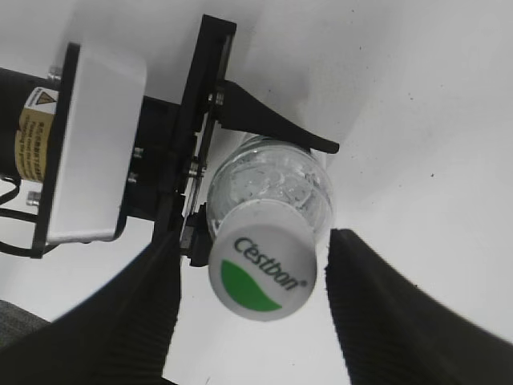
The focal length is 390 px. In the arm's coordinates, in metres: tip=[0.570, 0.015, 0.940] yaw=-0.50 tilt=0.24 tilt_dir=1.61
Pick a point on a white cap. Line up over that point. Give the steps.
White cap: at (262, 262)
Going straight down, the gripper lands at: (254, 260)
Gap right in the picture ≈ 0.003 m
Gap up in the picture ≈ 0.001 m
Picture right, in the arm's axes = (cos(yaw), sin(yaw)) = (cos(-0.50), sin(-0.50)) = (0.878, -0.479)
Picture up, in the arm's axes = (-sin(yaw), cos(yaw)) = (0.479, 0.878)
Move = gap right · picture right + gap up · picture up = 0.003 · (0.878, -0.479) + 0.001 · (0.479, 0.878) = (0.003, -0.001) m
Goal = tip + move = (0.570, 0.015) + (0.003, -0.001) = (0.573, 0.014) m
Length of the move = √(0.003² + (-0.001)²) = 0.003 m
Lined up before moving (within 0.02 m)? 0.003 < 0.02, so yes
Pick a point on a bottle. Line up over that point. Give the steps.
Bottle: at (269, 208)
Going straight down, the gripper lands at: (254, 260)
Gap right in the picture ≈ 0.004 m
Gap up in the picture ≈ 0.014 m
Picture right, in the arm's axes = (cos(yaw), sin(yaw)) = (cos(-0.50), sin(-0.50)) = (0.878, -0.479)
Picture up, in the arm's axes = (-sin(yaw), cos(yaw)) = (0.479, 0.878)
Move = gap right · picture right + gap up · picture up = 0.004 · (0.878, -0.479) + 0.014 · (0.479, 0.878) = (0.010, 0.010) m
Goal = tip + move = (0.570, 0.015) + (0.010, 0.010) = (0.580, 0.025) m
Length of the move = √(0.010² + 0.010²) = 0.014 m
Lined up before moving (within 0.02 m)? 0.014 < 0.02, so yes
